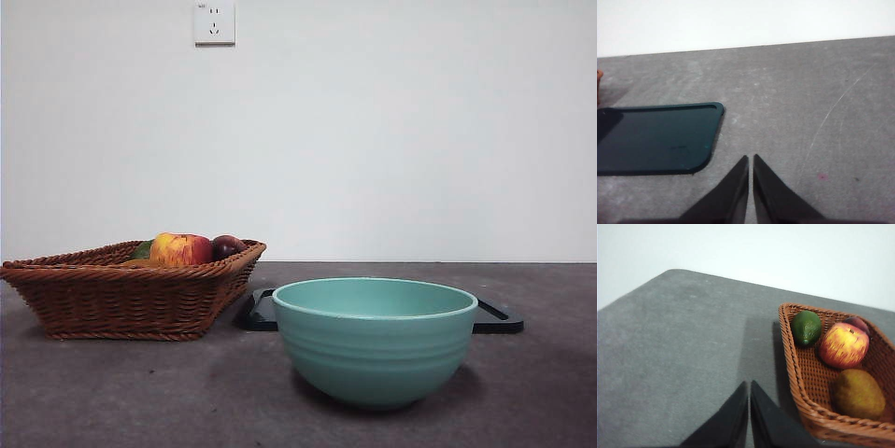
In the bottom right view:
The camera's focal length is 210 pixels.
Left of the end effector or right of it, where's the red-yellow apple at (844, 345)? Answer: right
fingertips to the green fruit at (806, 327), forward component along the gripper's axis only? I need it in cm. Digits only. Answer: 24.7
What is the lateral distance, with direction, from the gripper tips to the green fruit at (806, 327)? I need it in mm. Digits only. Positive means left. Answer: -98
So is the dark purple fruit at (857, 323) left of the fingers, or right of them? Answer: right
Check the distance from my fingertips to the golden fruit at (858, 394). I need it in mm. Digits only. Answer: 183
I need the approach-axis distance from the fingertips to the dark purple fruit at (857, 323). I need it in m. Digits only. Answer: 0.269
